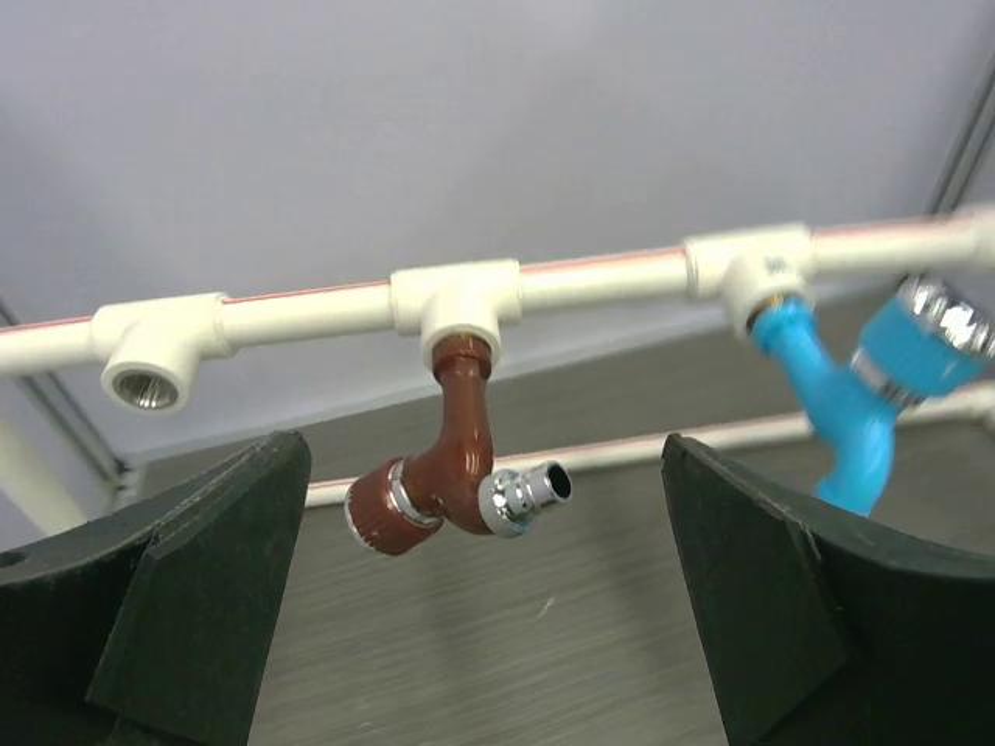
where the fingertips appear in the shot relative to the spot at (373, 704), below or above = above
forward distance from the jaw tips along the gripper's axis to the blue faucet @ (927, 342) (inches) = 1.9
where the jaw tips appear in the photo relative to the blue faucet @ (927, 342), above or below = below
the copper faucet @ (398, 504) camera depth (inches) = 9.5
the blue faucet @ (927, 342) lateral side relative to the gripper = right
